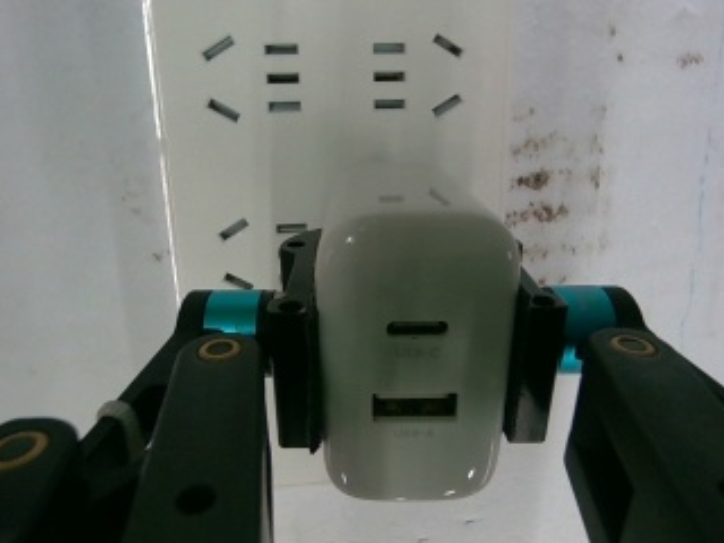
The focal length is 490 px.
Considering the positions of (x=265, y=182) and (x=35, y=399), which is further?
(x=35, y=399)

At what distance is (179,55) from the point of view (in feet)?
0.361

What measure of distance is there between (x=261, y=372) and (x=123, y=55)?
11.0 cm

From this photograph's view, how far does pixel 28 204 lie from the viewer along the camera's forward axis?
0.139 metres

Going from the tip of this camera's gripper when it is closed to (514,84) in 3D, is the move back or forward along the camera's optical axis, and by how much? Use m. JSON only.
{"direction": "forward", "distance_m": 0.037}

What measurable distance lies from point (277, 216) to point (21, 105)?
81mm

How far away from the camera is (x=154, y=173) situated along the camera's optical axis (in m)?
0.141

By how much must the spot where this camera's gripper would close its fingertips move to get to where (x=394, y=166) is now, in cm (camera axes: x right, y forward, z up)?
(0.2, 0.7, 3.2)

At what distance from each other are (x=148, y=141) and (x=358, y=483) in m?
0.109

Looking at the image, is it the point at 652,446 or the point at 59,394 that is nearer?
the point at 652,446

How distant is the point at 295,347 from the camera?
0.079 meters

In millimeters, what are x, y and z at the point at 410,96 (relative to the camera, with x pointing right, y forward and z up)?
(12, 119, 42)

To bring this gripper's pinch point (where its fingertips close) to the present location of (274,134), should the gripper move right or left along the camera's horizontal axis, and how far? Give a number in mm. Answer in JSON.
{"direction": "left", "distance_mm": 26}

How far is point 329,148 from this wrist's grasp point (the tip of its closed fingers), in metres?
0.039

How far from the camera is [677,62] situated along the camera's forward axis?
0.155m

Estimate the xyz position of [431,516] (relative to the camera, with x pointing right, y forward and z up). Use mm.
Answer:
(26, 184, -92)

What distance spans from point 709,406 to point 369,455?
5.1 centimetres

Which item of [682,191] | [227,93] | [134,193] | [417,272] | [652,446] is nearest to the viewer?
[652,446]

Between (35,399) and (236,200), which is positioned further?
(35,399)

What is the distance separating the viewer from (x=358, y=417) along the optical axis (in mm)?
85

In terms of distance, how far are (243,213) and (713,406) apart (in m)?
0.098

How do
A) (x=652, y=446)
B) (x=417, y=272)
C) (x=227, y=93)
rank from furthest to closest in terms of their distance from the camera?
(x=227, y=93) → (x=417, y=272) → (x=652, y=446)

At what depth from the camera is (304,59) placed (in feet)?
0.373

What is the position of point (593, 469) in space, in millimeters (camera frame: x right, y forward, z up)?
(34, 73, -29)

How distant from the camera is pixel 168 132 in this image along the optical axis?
0.114m

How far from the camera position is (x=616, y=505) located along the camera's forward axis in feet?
0.222

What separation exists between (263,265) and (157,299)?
48 mm
